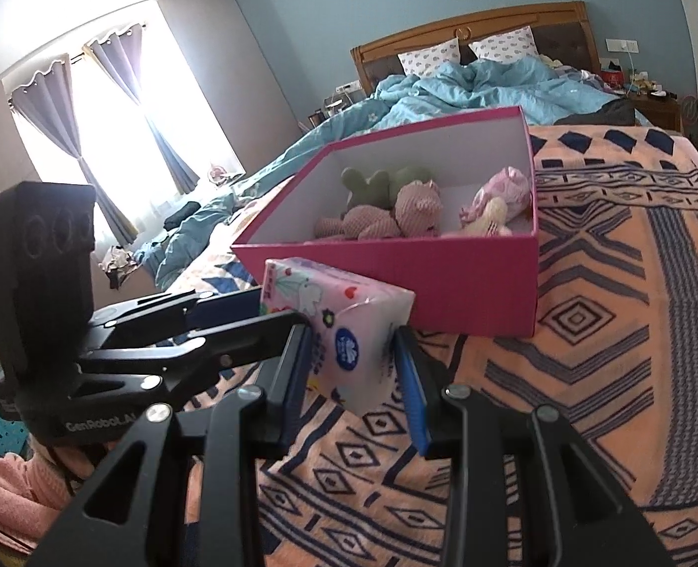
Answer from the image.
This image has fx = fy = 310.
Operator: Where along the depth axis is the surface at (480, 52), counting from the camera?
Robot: approx. 52.4 inches
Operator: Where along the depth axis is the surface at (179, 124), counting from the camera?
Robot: approx. 80.9 inches
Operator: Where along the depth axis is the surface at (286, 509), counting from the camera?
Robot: approx. 7.5 inches
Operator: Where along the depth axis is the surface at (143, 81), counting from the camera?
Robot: approx. 66.6 inches
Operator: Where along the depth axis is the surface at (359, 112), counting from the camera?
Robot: approx. 52.7 inches
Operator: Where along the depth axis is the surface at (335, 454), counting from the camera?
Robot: approx. 8.6 inches
